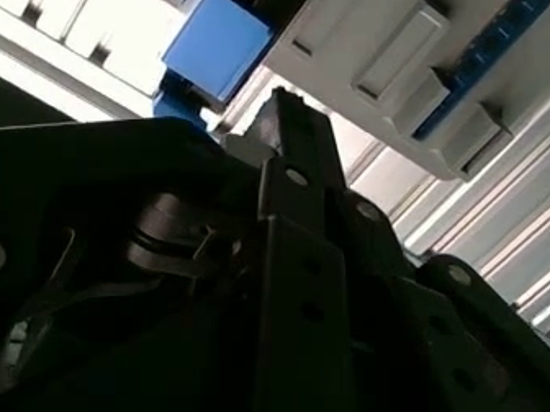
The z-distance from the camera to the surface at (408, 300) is 3.9 inches.
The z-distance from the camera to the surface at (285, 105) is 6.2 inches.
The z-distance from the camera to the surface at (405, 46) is 12.9 inches.
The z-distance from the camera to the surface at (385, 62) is 13.1 inches.
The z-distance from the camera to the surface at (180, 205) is 4.3 inches.
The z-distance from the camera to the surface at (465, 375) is 3.4 inches.
